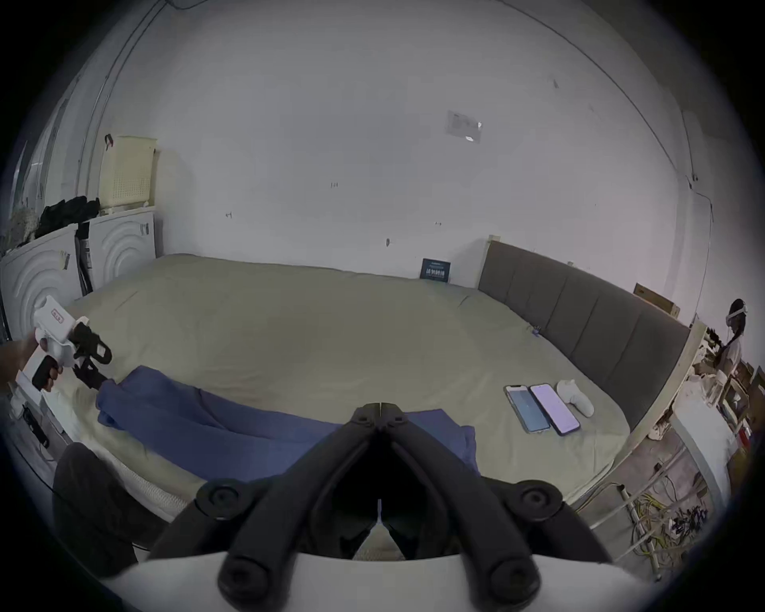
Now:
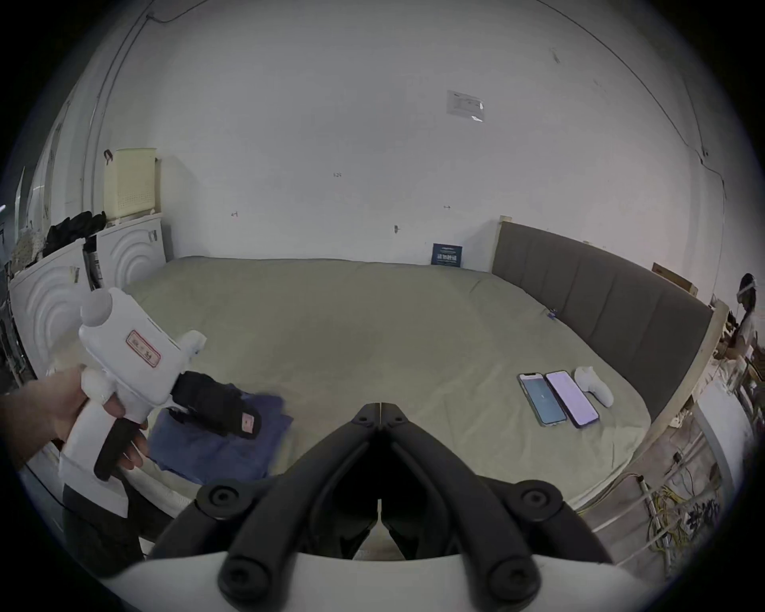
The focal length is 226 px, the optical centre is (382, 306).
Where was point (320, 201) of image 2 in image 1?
[315, 209]
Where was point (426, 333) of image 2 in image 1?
[417, 344]
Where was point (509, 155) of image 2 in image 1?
[502, 177]
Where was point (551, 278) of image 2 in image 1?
[535, 297]
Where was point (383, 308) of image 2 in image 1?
[375, 318]
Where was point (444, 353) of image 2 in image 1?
[434, 364]
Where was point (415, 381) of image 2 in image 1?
[409, 389]
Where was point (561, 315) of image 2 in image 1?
[545, 332]
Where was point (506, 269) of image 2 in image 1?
[492, 286]
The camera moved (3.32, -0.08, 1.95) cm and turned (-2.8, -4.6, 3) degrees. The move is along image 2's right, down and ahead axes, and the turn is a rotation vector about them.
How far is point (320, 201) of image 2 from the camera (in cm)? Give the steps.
Same point in image 1: (315, 209)
Lens distortion: too large to triangulate
Depth by eye ≈ 111.5 cm
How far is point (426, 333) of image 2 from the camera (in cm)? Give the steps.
Same point in image 1: (417, 344)
Lens distortion: small
Without the rotation = (417, 344) rotated by (2.8, 4.6, -3) degrees = (437, 331)
Disparity in x = 437 - 426 = 11 px
Pixels from centre = 437 - 382 = 55 px
Depth = (focal length × move right - pixels from centre × move ahead) / disparity = (226 × 3.32 - 55 × 1.95) / 11 = (750.32 - 107.25) / 11 = 643.07 / 11 = 58.5 cm
